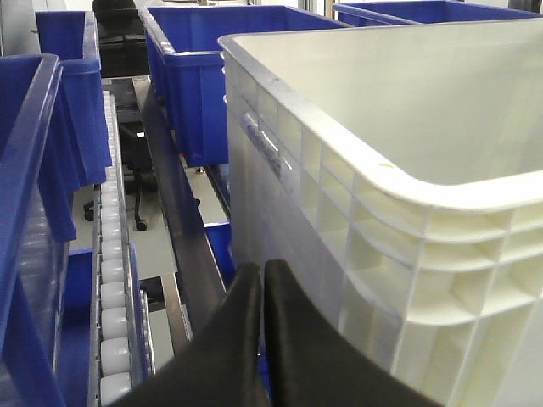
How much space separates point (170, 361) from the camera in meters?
0.074

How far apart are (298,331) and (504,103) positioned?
47.4cm

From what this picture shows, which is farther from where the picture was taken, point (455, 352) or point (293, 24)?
point (293, 24)

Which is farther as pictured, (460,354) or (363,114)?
(363,114)

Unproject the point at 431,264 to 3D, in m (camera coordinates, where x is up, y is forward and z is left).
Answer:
(-0.025, 0.136, -0.054)

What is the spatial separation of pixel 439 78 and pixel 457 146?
0.295ft

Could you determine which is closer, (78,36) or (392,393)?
(392,393)

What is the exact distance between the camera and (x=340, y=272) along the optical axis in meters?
0.179

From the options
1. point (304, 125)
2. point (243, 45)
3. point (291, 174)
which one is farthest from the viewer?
point (243, 45)

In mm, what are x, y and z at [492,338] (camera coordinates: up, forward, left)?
(-59, 162, -88)

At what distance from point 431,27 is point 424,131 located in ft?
0.350

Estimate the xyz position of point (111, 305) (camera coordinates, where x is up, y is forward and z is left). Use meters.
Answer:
(-0.112, 0.392, 0.138)

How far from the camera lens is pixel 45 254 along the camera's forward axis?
34.6 cm

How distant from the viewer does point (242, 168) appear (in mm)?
340

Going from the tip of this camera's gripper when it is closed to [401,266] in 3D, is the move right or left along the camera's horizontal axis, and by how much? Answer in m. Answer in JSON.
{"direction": "right", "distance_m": 0.048}

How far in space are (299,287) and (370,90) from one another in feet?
1.126

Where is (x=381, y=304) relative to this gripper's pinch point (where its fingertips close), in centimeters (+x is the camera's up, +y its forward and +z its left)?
(-1.4, 3.4, -4.3)

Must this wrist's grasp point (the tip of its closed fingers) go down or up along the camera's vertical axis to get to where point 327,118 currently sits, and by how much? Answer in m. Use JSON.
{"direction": "up", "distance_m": 0.060}

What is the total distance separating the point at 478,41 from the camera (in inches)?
16.44

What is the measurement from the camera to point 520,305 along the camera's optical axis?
0.152m

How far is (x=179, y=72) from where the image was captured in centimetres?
54.3

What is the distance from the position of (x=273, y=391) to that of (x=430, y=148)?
17.06 inches

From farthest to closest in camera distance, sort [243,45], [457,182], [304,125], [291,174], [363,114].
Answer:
[457,182]
[363,114]
[243,45]
[291,174]
[304,125]

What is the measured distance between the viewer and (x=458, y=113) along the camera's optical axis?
1.481 ft

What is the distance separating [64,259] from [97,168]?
152mm

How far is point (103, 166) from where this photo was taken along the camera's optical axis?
566 mm

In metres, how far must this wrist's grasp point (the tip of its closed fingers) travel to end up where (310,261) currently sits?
0.104
